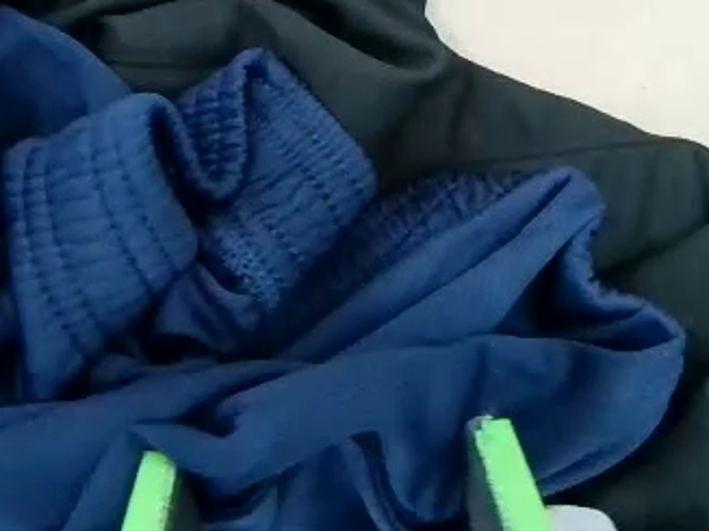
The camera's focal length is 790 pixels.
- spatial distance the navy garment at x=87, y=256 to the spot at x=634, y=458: 12.5 centimeters
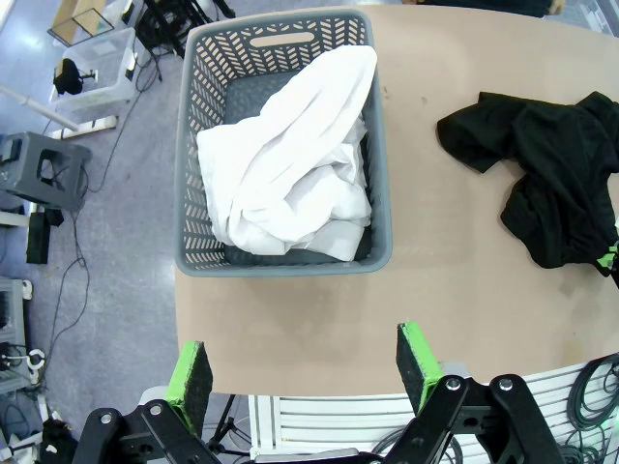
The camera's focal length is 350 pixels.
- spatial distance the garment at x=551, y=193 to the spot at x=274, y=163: 35.9 centimeters
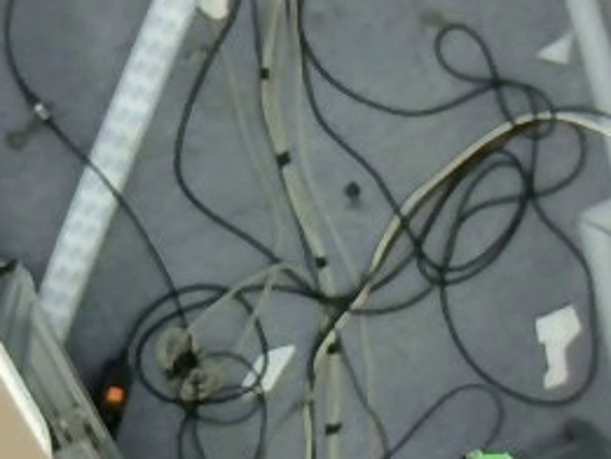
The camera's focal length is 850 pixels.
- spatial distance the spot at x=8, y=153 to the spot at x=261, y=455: 62.6 centimeters
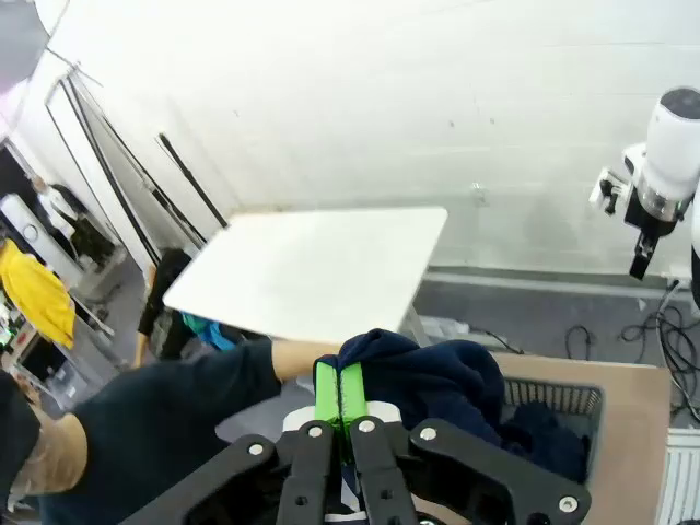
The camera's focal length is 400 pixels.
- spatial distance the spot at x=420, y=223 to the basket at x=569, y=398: 78.1 centimeters
